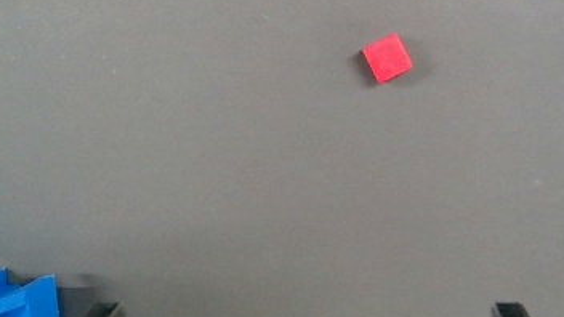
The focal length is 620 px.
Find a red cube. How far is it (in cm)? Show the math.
Pixel: (388, 58)
Edges: (378, 40), (396, 75)
Apparent size = sqrt((396 - 378)^2 + (75 - 40)^2) = 39 px
Real size ≈ 3.7 cm
Distance = focal length * real size / apparent size = 620 * 3.7 / 39 = 58.8 cm
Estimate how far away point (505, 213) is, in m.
0.624
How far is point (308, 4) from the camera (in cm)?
60.9
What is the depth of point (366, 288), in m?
0.637
